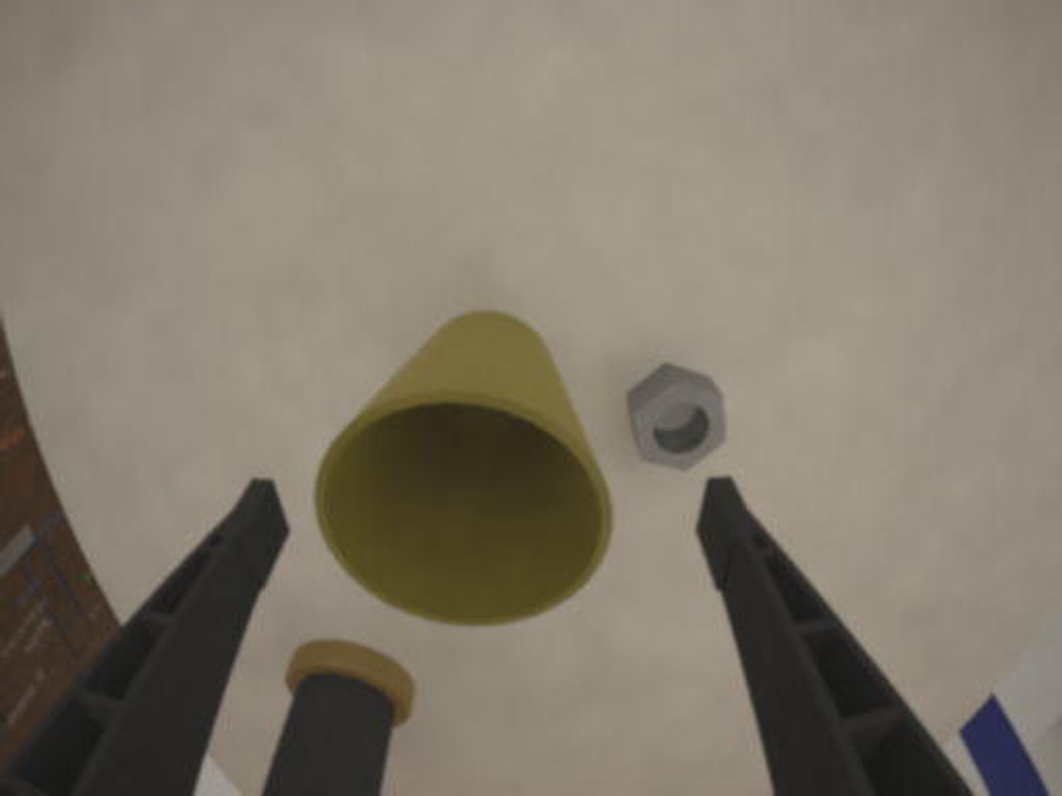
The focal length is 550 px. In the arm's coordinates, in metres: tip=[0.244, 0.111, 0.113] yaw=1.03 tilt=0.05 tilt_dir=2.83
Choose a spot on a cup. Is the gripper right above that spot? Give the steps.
Cup: pixel (467, 481)
Where the gripper would land: (505, 344)
Gap right in the picture ≈ -0.015 m
Gap up in the picture ≈ -0.044 m
Picture right, in the arm's axes = (cos(yaw), sin(yaw)) = (cos(1.03), sin(1.03)) = (0.515, 0.857)
Picture up, in the arm's axes = (-sin(yaw), cos(yaw)) = (-0.857, 0.515)
Move = gap right * picture right + gap up * picture up = -0.015 * (0.515, 0.857) + (-0.044) * (-0.857, 0.515) = (0.030, -0.036) m
Target = tip + move = (0.244, 0.111) + (0.030, -0.036) = (0.274, 0.075) m
Length of the move = sqrt(0.030^2 + (-0.036)^2) = 0.047 m
Lined up (within 0.02 m)? 0.047 >= 0.02, so no
